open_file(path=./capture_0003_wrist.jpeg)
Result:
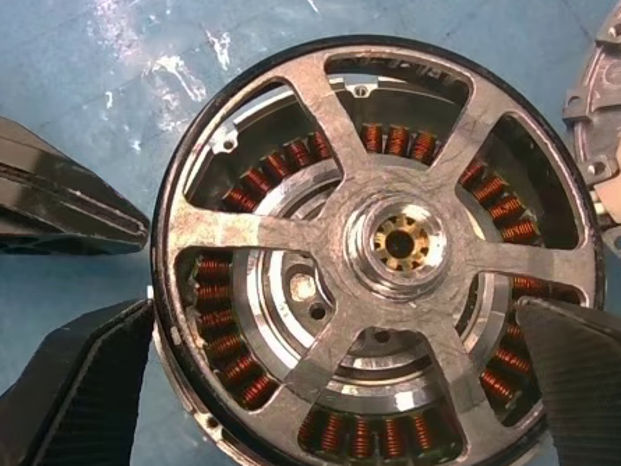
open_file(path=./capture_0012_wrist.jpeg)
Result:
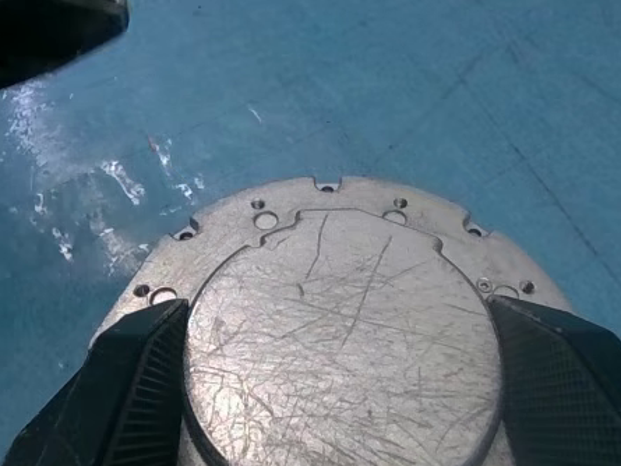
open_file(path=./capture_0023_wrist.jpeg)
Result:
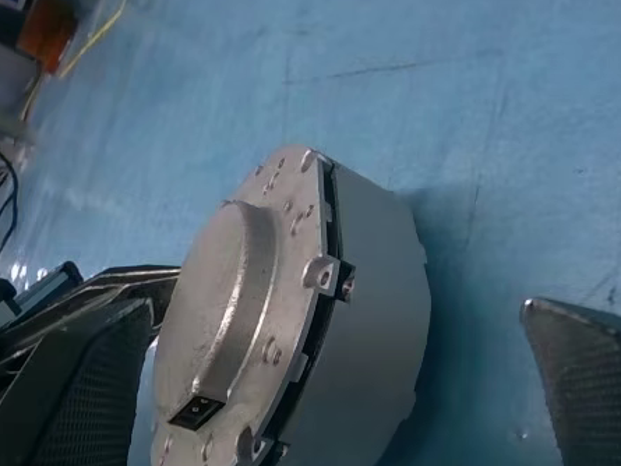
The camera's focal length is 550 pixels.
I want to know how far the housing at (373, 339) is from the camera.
It's 4.0 inches away.

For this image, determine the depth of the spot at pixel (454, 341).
Depth: 5.0 inches.

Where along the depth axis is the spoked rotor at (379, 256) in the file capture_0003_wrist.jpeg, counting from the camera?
4.5 inches, roughly.

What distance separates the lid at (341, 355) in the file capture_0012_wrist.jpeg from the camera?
I'd say 3.6 inches.

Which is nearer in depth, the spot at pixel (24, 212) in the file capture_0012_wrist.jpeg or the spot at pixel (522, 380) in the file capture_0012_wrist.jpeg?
I'd say the spot at pixel (522, 380) in the file capture_0012_wrist.jpeg.

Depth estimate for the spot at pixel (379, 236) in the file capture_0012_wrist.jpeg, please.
4.3 inches.

